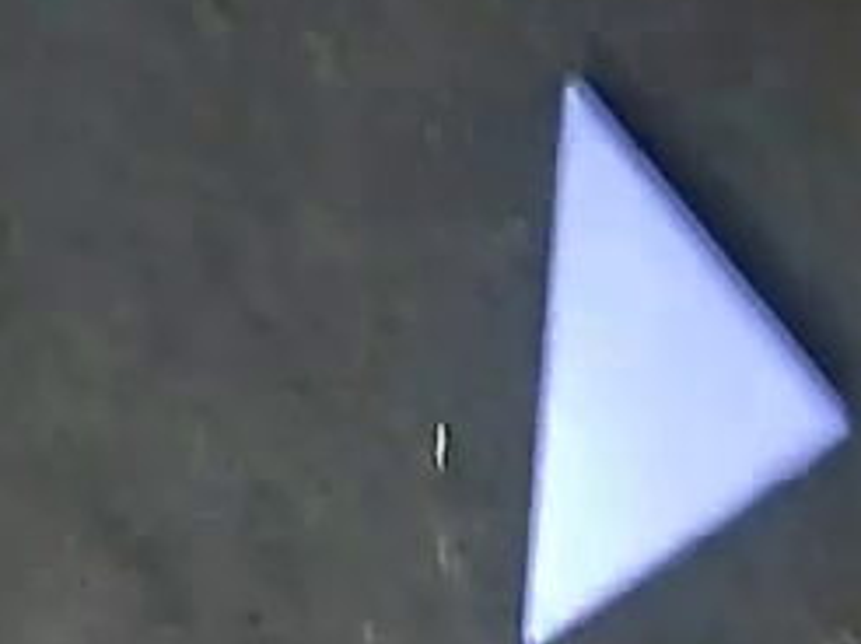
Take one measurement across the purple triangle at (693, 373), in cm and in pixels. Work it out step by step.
Real span ≈ 3.3 cm
Edges: (539, 362), (829, 383)
Span in the image = √((829 − 539)² + (383 − 362)²) = 291 px
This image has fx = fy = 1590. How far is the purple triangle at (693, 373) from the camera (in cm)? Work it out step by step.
Distance from the camera = focal length × real span / span in the image = 1590 × 3.3 / 291 = 18.0 cm
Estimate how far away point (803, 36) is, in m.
0.162
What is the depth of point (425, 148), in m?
0.168
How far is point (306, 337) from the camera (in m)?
0.177
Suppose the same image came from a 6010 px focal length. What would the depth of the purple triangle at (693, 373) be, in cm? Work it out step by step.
Distance from the camera = focal length × real span / span in the image = 6010 × 3.3 / 291 = 68.2 cm
